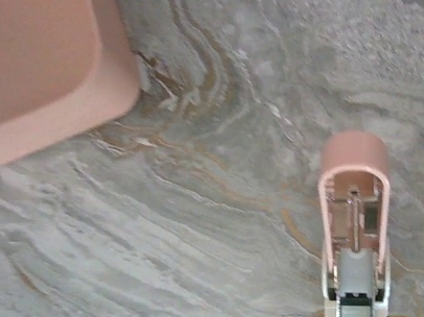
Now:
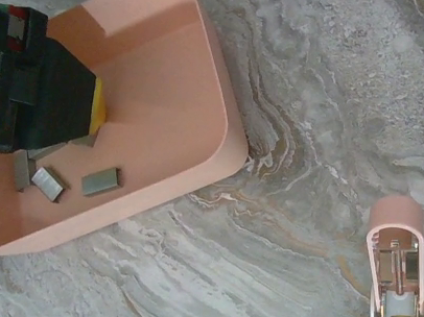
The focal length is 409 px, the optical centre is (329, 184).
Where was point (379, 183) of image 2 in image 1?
[329, 123]
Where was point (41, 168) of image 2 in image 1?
out of view
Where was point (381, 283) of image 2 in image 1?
[335, 239]
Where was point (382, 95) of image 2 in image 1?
[332, 19]
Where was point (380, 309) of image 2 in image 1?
[333, 269]
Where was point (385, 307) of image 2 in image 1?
[339, 266]
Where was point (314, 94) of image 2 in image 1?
[250, 16]
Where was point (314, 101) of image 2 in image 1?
[250, 25]
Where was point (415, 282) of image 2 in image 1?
[374, 237]
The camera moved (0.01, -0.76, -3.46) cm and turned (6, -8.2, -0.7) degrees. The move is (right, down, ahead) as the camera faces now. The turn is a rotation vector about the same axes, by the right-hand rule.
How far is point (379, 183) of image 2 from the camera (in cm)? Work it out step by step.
In image 1: (329, 123)
Lens distortion: small
Corrected for the turn = (329, 123) rotated by (-6, 8.2, 0.7) degrees = (388, 166)
Shift in y = 166 - 183 = -17 px
Pixels from centre = 166 - 184 = -18 px
Depth = (focal length * move down - pixels from centre * move ahead) / shift = (409 * (-0.76) - (-18) * (-3.46)) / (-17) = (-310.84 - 62.28) / (-17) = -373.12 / (-17) = 21.9 cm
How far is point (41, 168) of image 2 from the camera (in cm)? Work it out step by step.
In image 1: out of view, so can't triangulate
Estimated depth ~ 27.3 cm
